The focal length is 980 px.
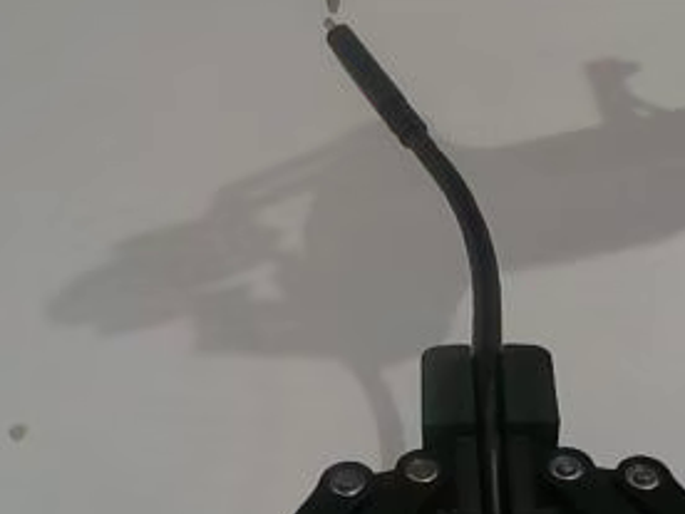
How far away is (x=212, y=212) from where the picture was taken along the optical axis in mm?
339

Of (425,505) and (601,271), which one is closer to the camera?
(425,505)

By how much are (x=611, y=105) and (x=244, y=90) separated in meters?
0.140

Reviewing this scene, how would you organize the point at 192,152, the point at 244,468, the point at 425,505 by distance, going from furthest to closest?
the point at 192,152
the point at 244,468
the point at 425,505

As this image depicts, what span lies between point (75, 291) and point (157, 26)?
15.2 centimetres

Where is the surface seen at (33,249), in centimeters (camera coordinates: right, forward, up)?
(-10.4, 34.7, 0.2)

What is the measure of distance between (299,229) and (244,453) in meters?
0.084

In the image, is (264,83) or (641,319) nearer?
(641,319)

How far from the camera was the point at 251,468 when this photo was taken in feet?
0.862

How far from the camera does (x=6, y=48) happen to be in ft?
1.474

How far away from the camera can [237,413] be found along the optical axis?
0.276 metres

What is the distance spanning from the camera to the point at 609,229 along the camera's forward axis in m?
0.290

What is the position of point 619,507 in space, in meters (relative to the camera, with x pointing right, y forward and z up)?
(0.040, 0.137, -0.036)

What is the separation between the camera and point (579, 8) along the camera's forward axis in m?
0.374

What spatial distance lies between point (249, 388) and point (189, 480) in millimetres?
31

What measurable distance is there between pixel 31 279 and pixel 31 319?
1.9 cm

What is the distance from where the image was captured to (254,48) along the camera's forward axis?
0.404 metres

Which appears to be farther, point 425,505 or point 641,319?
point 641,319

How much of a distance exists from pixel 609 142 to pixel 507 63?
0.061m

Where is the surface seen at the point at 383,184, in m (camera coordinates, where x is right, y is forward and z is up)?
(0.014, 0.328, 0.024)

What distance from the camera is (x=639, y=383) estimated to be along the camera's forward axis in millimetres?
249

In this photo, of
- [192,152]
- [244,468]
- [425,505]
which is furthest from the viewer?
[192,152]

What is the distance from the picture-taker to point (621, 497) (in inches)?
5.50
